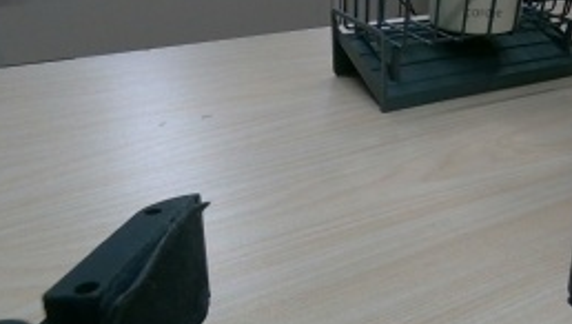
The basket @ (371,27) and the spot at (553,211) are 22cm apart.
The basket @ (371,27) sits 41cm from the camera.
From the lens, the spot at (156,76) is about 51cm away.
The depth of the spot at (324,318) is 21cm.
